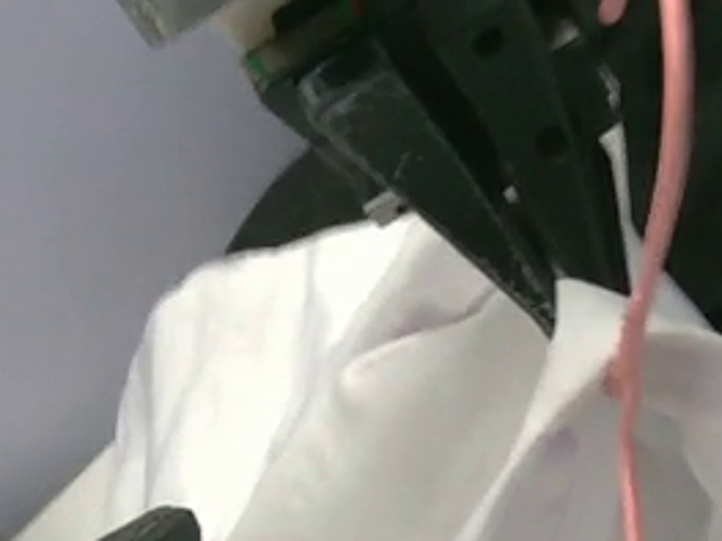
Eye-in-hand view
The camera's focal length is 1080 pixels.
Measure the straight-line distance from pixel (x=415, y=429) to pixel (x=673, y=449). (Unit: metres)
About 0.134 metres
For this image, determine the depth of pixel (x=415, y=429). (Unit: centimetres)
About 37.6 centimetres
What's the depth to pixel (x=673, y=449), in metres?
About 0.256 metres
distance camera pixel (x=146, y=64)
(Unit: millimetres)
About 767 millimetres
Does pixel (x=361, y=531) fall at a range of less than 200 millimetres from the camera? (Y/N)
N
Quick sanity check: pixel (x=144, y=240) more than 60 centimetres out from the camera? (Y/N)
Y
